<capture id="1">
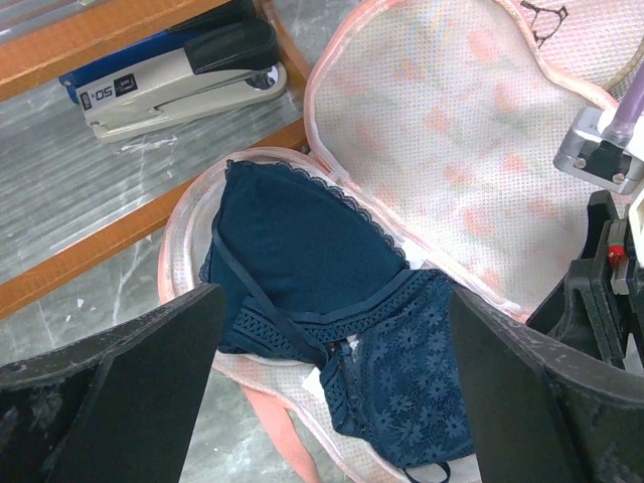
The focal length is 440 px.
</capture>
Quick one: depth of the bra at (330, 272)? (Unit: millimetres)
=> 323 mm
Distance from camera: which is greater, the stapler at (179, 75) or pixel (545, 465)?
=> the stapler at (179, 75)
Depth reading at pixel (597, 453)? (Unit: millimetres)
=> 58 mm
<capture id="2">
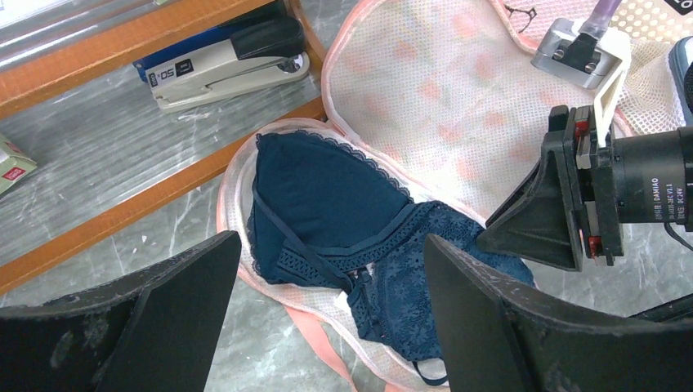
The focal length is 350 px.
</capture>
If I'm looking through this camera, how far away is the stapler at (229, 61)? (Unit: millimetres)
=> 309 mm
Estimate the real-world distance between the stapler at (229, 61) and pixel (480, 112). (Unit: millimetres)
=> 247 mm
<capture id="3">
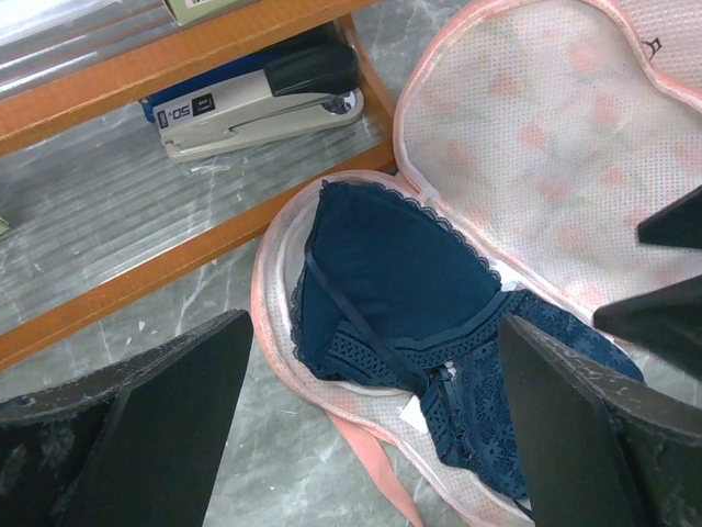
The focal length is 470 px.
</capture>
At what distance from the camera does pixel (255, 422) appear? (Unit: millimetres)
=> 340 mm
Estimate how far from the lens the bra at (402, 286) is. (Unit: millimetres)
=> 333 mm
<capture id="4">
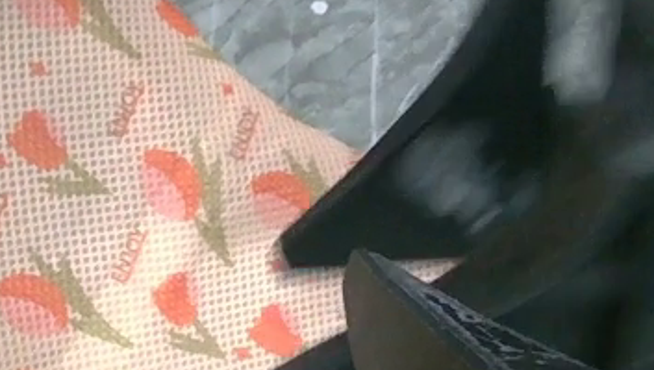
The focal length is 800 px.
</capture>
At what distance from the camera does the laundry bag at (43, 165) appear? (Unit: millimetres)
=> 279 mm
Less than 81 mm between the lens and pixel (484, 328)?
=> nope
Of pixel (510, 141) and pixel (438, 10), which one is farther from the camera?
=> pixel (438, 10)
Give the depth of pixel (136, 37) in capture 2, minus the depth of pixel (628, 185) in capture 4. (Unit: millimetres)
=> 55 mm
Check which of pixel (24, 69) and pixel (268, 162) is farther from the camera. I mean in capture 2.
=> pixel (268, 162)
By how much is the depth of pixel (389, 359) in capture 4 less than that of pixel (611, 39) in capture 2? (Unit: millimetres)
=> 64 mm
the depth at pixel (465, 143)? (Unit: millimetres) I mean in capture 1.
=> 346 mm
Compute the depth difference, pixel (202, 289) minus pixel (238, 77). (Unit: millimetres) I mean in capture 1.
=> -204 mm
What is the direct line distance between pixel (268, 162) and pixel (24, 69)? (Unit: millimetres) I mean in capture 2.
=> 166 mm
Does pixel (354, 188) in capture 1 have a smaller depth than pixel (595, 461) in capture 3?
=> nope
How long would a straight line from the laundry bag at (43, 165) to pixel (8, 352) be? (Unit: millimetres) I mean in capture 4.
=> 68 mm
